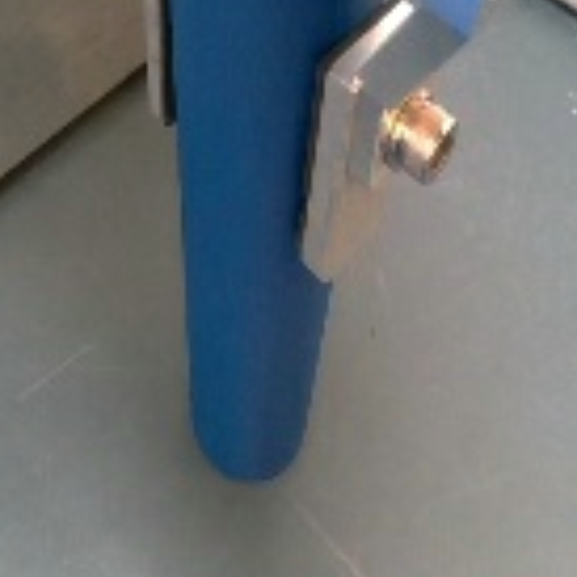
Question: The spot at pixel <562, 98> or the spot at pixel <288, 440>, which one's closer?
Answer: The spot at pixel <288, 440>.

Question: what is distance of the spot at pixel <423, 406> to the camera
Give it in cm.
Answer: Roughly 23.6 cm.

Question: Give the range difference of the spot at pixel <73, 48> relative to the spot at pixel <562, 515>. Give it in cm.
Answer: Roughly 5.2 cm.

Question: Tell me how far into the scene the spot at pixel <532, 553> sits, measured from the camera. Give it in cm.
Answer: Roughly 21.5 cm.

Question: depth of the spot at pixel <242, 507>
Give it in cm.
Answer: Roughly 21.2 cm.

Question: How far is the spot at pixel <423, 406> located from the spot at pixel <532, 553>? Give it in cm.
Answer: Roughly 4.8 cm.

